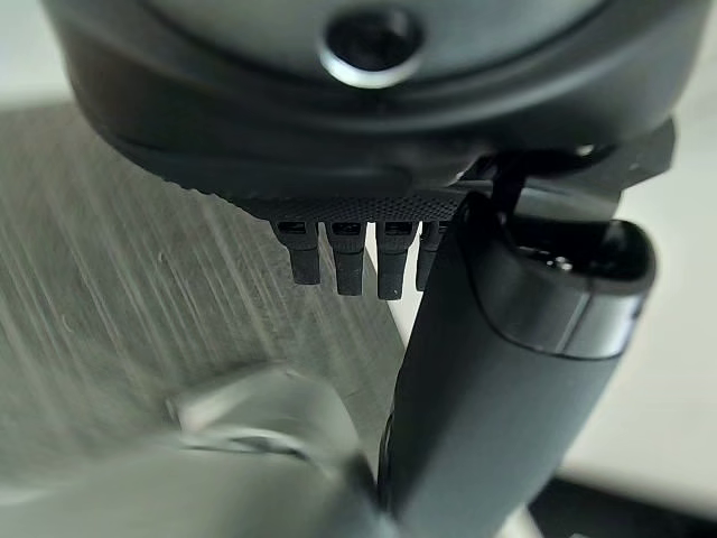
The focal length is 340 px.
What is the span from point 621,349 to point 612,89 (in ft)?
0.146

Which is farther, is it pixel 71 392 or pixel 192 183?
pixel 71 392

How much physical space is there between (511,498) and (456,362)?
1.72 inches

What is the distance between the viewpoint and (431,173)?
0.060 meters

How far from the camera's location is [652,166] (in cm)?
6.1

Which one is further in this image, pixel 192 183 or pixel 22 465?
pixel 22 465

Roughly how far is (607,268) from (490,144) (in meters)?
0.031

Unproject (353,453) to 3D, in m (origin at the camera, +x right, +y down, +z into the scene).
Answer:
(-0.008, 0.063, 0.127)

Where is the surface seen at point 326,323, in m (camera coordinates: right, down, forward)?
(-0.097, 0.080, 0.679)

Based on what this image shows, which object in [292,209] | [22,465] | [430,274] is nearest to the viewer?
[430,274]

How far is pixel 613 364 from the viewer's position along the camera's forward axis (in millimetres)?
65

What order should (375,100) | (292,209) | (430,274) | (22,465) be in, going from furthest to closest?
(22,465), (292,209), (430,274), (375,100)

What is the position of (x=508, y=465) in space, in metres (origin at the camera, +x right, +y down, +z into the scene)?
(0.031, 0.042, 0.079)

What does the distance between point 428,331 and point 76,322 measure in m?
0.673

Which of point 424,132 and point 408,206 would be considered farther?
point 408,206

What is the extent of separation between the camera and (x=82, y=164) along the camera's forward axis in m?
0.562

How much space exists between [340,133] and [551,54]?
3.0cm

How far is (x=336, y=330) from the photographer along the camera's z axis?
2.248ft

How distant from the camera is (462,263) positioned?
0.065 metres

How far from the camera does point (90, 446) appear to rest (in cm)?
52.7

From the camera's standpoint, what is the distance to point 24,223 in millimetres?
529

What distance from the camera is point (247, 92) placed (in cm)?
5.0

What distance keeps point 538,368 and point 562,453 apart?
30 mm
